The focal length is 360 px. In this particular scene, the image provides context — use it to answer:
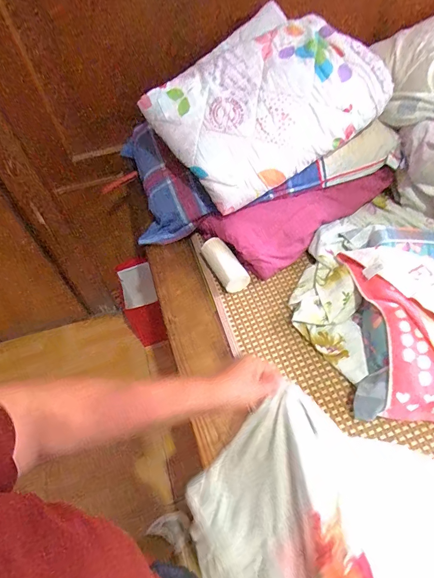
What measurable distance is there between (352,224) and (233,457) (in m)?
0.569

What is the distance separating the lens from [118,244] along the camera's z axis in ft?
3.991

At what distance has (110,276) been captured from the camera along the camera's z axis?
1.316m

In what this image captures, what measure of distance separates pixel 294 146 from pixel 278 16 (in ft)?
1.252

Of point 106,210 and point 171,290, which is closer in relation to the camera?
point 171,290

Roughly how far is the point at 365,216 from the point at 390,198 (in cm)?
11.1

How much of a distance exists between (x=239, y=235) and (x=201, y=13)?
52.5 cm

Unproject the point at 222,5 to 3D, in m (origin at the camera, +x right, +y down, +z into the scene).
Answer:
(0.013, -0.698, 0.877)

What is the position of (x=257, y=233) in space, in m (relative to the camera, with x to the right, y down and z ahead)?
(0.089, -0.121, 0.777)

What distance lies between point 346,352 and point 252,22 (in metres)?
0.776

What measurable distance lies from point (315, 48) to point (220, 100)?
0.229 metres

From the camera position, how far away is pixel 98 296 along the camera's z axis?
1363 millimetres

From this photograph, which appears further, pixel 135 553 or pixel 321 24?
pixel 321 24

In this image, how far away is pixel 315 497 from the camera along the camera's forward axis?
41.7 cm

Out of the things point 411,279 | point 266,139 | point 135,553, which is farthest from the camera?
point 266,139

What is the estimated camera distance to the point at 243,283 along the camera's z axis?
77.4cm

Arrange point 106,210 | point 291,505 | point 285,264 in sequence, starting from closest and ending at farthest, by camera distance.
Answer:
point 291,505, point 285,264, point 106,210

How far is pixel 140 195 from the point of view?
3.592 feet

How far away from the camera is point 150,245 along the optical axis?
2.801ft

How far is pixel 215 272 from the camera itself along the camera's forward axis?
0.784 m

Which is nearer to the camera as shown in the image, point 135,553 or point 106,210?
point 135,553

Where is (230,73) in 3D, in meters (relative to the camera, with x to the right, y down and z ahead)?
(0.028, -0.447, 0.738)

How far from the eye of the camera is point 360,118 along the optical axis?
2.468ft
